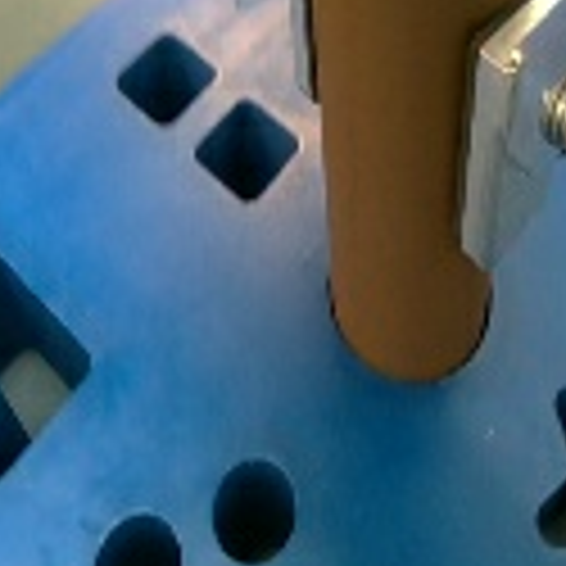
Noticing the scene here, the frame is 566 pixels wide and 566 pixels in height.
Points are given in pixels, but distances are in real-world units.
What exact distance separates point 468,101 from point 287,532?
0.09 meters

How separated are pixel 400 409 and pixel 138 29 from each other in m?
0.12

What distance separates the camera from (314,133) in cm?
20.4

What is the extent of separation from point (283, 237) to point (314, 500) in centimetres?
5.5

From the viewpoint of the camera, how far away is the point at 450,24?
106 millimetres

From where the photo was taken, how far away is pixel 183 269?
187 mm

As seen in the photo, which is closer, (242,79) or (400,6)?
(400,6)

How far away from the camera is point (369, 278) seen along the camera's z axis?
0.15 m

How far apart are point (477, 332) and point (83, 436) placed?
94mm

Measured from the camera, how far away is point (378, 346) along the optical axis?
0.16 meters

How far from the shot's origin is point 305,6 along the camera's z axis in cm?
13.1

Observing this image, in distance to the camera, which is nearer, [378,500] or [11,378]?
[378,500]

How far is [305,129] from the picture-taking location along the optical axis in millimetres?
205

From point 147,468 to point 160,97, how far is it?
0.336ft

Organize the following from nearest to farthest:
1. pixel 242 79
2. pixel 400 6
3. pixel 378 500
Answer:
pixel 400 6, pixel 378 500, pixel 242 79

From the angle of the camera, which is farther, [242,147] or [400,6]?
[242,147]

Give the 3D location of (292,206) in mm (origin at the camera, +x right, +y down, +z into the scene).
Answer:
(3, -16, 195)

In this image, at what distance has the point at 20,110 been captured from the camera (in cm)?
21.2

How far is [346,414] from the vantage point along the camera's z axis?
16.9 centimetres

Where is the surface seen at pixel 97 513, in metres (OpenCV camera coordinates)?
(-0.040, 0.038, 0.162)

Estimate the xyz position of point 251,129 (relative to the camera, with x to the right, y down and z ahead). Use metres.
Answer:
(-0.009, -0.035, 0.216)

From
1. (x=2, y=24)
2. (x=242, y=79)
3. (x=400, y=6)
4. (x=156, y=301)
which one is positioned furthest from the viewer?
(x=2, y=24)

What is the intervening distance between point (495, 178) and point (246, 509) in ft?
0.30
